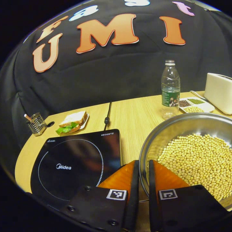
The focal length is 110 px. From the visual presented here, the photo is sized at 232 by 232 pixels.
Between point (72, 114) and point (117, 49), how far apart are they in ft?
1.51

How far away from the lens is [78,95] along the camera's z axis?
25.82 inches

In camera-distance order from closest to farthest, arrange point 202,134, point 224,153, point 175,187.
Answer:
point 175,187
point 224,153
point 202,134

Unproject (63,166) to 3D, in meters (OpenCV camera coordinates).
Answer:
(-0.131, 0.128, 0.192)

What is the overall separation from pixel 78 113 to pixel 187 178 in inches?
19.35

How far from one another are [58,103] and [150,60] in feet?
2.31

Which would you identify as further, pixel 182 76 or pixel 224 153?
pixel 182 76

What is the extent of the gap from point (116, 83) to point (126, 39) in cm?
31.3

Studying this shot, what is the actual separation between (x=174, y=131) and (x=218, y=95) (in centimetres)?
31.7

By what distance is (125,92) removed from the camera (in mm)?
635

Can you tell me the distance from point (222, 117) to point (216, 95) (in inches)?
8.88

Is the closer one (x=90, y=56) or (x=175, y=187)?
(x=175, y=187)

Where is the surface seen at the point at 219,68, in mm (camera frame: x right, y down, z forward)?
(772, -447, 403)

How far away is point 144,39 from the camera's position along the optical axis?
1.305ft

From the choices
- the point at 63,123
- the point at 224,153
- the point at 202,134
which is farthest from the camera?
the point at 63,123

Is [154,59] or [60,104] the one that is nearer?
[154,59]

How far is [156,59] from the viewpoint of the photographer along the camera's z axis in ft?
1.54

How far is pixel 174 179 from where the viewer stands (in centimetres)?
7.5

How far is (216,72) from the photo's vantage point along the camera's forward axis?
43.6 cm

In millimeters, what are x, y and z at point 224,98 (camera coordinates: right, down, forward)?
(410, -85, 225)

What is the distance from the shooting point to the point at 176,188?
59mm

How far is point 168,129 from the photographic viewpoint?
203 millimetres

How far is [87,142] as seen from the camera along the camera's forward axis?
260 millimetres
